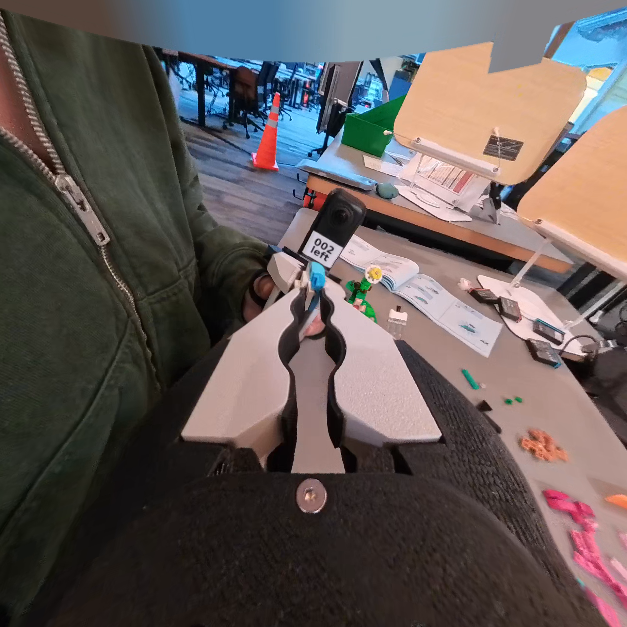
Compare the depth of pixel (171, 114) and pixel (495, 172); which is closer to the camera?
pixel (171, 114)
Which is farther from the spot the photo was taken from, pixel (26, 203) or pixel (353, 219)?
pixel (353, 219)
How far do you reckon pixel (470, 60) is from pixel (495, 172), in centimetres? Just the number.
25.0
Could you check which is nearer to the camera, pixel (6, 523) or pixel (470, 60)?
pixel (6, 523)
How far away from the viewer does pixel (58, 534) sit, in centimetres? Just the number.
13.8
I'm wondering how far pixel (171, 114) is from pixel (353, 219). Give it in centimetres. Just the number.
20.6
